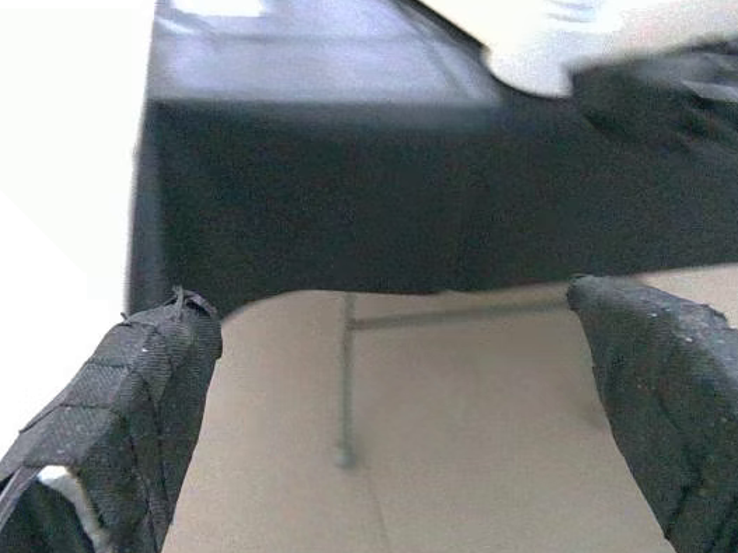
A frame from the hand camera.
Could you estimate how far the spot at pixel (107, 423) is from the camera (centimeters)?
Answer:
About 6.4cm.
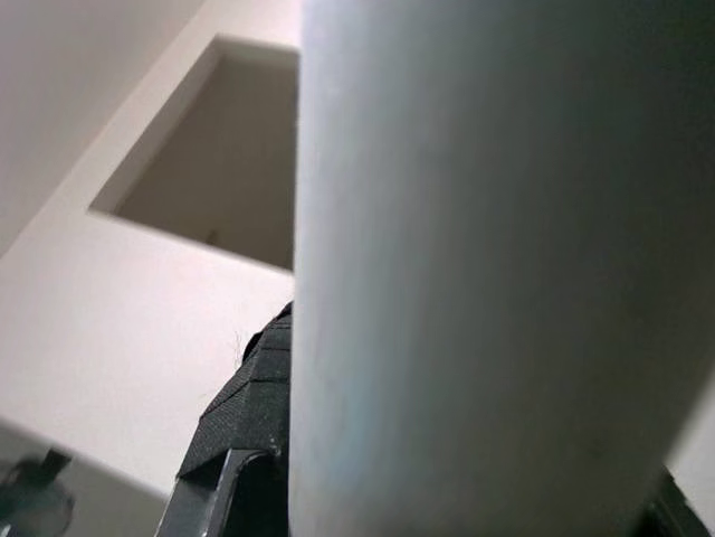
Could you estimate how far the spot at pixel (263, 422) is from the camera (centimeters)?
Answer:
About 6.8cm.
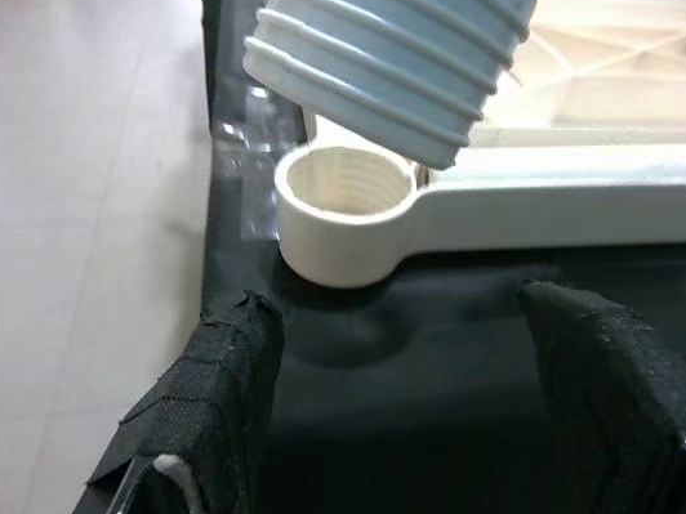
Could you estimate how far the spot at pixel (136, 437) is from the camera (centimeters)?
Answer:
About 6.4cm.
